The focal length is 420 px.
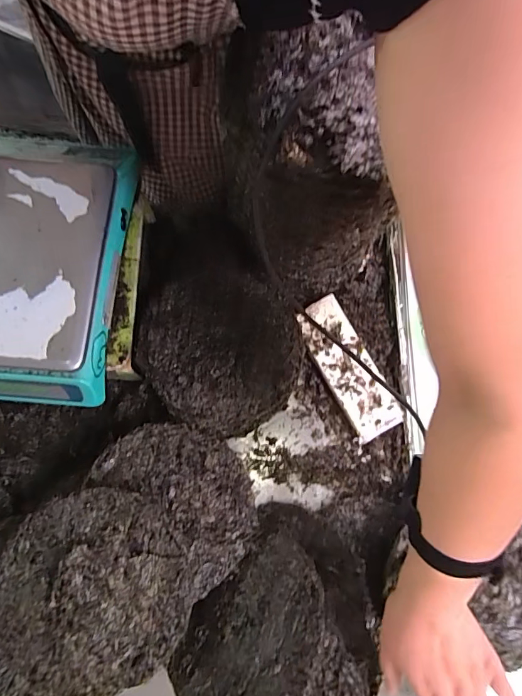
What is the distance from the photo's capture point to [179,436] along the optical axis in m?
0.511

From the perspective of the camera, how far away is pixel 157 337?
501 mm

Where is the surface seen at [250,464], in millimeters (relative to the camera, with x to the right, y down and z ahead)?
(-14, 160, 572)

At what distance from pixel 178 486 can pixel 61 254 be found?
0.929 feet

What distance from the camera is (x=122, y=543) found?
433mm

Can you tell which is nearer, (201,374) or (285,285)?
(201,374)

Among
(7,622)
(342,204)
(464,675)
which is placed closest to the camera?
(342,204)

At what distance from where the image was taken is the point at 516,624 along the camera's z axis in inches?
19.12

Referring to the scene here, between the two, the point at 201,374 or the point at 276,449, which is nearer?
the point at 201,374

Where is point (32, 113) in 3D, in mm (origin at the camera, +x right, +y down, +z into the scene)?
(-677, -695, 1238)

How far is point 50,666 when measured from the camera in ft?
1.355

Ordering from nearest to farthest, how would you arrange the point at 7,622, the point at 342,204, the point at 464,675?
the point at 342,204
the point at 464,675
the point at 7,622

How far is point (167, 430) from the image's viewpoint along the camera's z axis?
509 mm

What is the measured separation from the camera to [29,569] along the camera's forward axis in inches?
16.79

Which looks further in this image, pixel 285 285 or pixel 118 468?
pixel 285 285

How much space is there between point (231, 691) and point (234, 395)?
0.304 meters

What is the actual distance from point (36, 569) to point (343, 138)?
1.610ft

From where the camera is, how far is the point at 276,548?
477 mm

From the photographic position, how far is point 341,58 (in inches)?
12.08

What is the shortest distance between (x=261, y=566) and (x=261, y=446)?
6.11 inches

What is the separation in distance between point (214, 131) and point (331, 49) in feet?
0.817

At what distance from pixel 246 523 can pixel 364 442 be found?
19.9cm

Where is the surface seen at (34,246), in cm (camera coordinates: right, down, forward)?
(-23.4, -10.5, 43.0)
